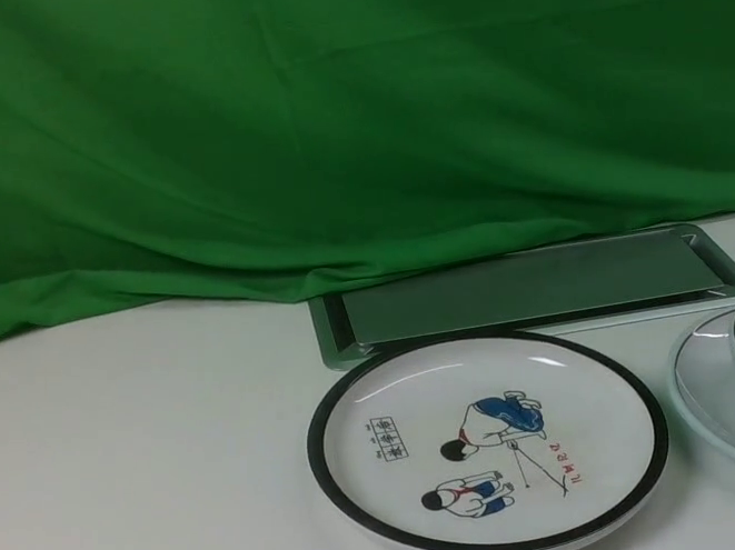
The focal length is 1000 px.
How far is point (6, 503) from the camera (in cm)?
52.3
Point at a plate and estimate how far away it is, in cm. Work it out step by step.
Position in the image: (489, 440)
Edges: (308, 449), (667, 449)
Size in pixels = 667 − 308 = 359 px
Real size ≈ 18.6 cm
Distance from the camera = focal length × real size ÷ size in pixels = 1000 × 18.6 ÷ 359 = 51.8 cm
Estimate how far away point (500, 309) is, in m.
0.67
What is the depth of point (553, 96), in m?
0.69
